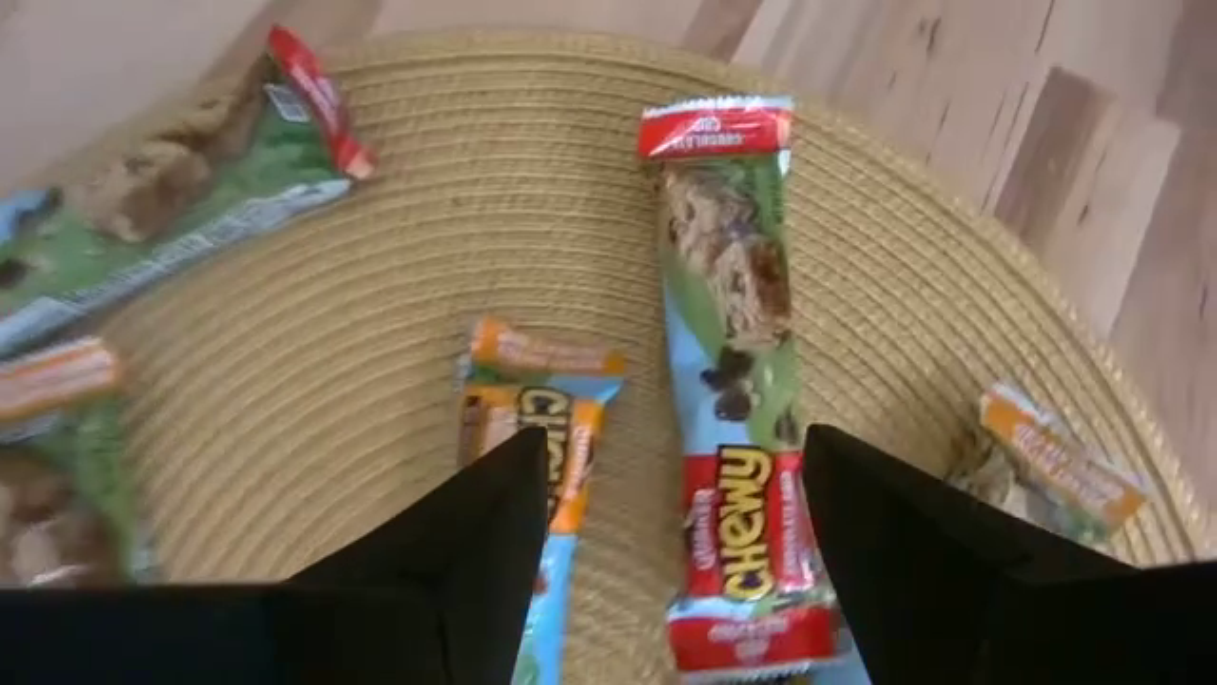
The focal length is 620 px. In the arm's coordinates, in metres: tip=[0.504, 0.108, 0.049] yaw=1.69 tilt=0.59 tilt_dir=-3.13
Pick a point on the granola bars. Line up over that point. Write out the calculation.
Granola bars: at (733, 381)
Going straight down, the gripper lands at: (643, 460)
Offset right in the image ≈ 0.019 m
Offset up in the image ≈ 0.018 m
Image right, in the arm's axes = (cos(yaw), sin(yaw)) = (cos(1.69), sin(1.69)) = (-0.119, 0.993)
Image up, in the arm's axes = (-sin(yaw), cos(yaw)) = (-0.993, -0.119)
Move = offset right × image right + offset up × image up = 0.019 × (-0.119, 0.993) + 0.018 × (-0.993, -0.119) = (-0.020, 0.017) m
Target = tip + move = (0.504, 0.108) + (-0.020, 0.017) = (0.484, 0.125) m
Distance to move = √((-0.020)² + 0.017²) = 0.026 m
Lined up before the move (within 0.02 m)? 0.026 ≥ 0.02, so no
